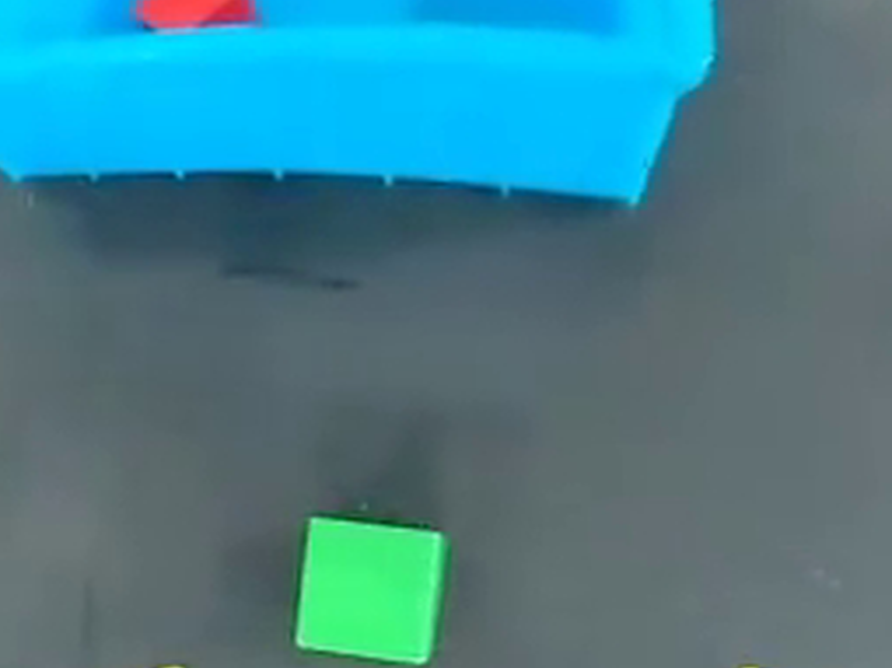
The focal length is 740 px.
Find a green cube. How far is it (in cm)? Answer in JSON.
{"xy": [369, 571], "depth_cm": 15.7}
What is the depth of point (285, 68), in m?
0.15
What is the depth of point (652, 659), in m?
0.18
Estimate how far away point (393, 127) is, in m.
0.18
